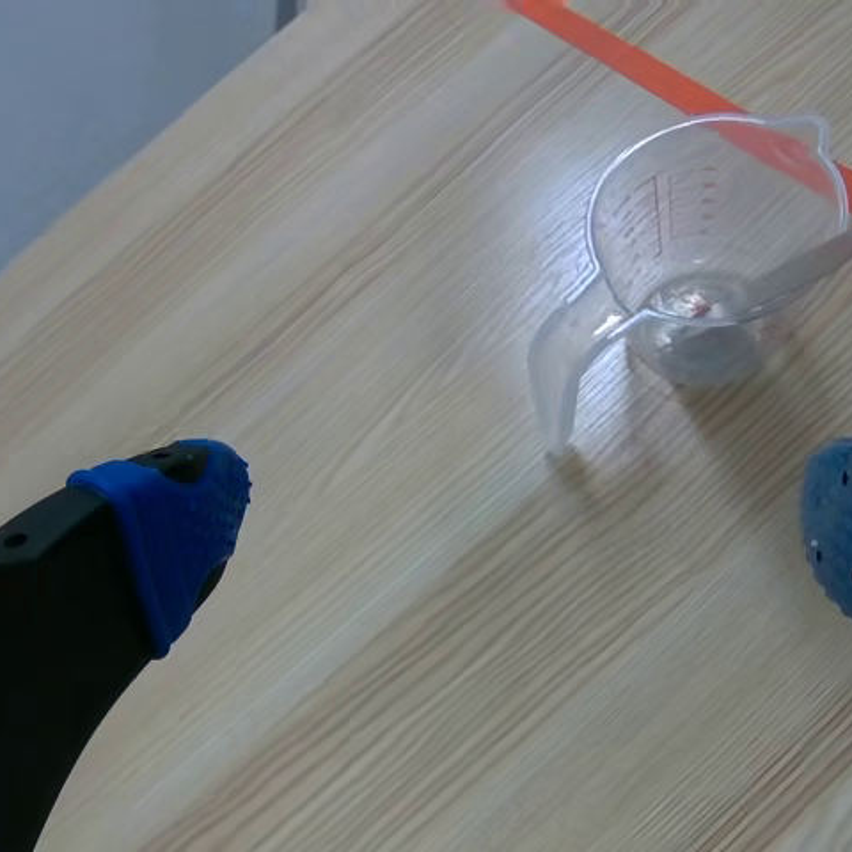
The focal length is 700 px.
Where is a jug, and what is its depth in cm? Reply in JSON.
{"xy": [714, 199], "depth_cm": 30.9}
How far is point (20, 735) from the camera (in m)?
0.07
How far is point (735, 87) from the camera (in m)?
0.38
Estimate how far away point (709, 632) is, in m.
0.29
